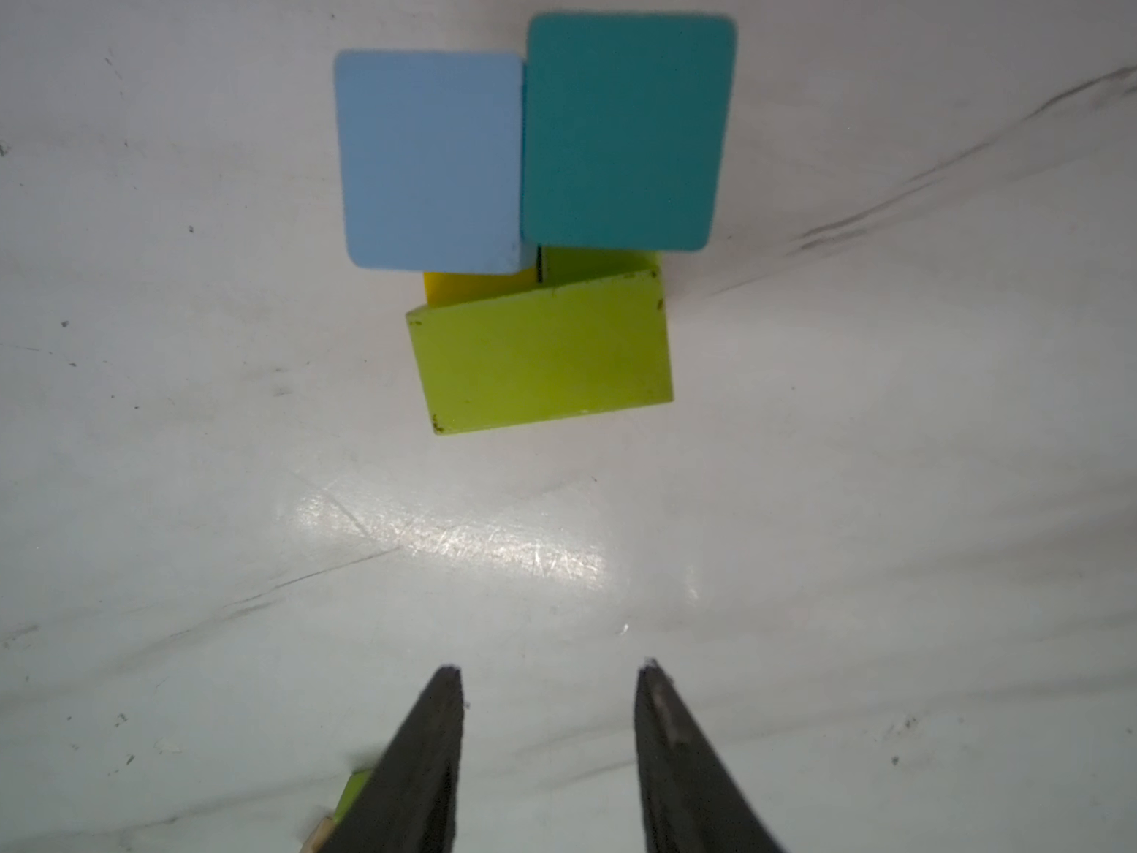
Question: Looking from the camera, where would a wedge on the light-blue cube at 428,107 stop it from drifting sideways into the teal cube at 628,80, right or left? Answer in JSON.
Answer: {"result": "right"}

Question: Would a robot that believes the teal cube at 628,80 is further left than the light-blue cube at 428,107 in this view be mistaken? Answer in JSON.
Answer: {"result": "yes"}

